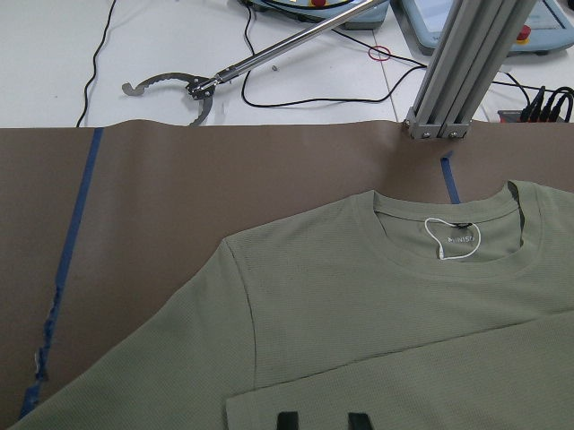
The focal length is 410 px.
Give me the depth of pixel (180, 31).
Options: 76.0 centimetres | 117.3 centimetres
76.0 centimetres
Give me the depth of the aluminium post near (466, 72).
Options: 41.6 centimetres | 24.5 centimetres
41.6 centimetres
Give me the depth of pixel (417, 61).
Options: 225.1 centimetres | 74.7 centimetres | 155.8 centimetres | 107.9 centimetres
74.7 centimetres
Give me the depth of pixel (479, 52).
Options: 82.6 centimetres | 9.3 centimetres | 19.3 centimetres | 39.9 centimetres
39.9 centimetres
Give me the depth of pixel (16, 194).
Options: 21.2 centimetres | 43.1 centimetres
43.1 centimetres
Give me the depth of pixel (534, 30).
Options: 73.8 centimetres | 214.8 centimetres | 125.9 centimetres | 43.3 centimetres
73.8 centimetres
